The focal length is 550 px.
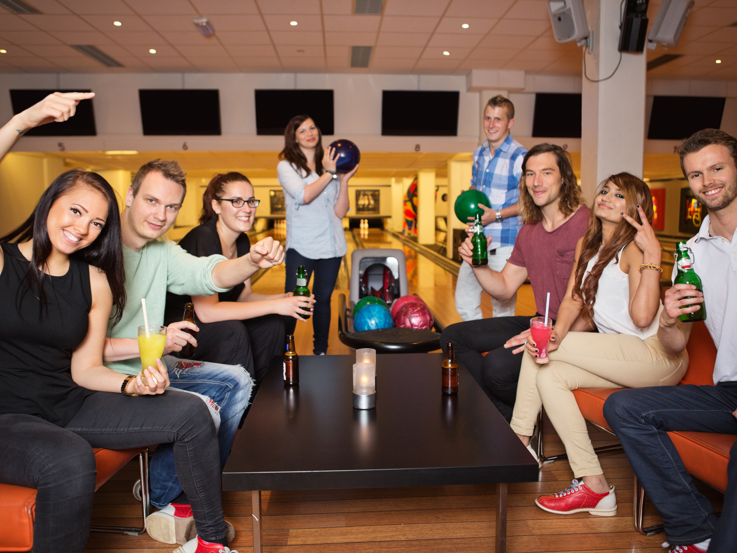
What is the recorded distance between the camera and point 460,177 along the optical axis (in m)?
8.65

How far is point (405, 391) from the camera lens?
1.69m

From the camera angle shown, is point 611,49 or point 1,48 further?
point 1,48

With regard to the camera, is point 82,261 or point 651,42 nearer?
point 82,261

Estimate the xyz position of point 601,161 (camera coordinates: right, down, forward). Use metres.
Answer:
(1.66, -0.82, 3.92)

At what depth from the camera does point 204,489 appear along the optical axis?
1.42 metres

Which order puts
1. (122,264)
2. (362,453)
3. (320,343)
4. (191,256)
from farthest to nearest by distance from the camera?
(320,343), (191,256), (122,264), (362,453)

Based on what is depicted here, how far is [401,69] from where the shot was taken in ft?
21.6

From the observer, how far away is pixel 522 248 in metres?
2.35

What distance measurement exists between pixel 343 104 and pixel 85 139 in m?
3.22

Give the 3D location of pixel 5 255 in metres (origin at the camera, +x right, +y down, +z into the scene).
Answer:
(-0.85, -0.05, 1.30)

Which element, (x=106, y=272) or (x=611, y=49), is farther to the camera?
(x=611, y=49)

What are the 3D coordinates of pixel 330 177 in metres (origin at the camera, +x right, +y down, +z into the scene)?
(-0.20, -0.53, 2.98)

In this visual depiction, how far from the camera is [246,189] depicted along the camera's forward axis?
2.17 meters

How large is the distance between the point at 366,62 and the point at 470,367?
4.92 m

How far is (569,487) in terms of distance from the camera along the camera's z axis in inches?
69.5

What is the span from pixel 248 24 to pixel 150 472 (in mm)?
4386

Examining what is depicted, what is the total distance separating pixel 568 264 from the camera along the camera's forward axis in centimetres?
214

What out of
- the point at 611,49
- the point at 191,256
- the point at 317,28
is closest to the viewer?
the point at 191,256

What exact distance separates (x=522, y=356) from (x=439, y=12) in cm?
376

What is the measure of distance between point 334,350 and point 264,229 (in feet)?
60.6

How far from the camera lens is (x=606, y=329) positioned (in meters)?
1.90

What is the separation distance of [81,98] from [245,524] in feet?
4.14
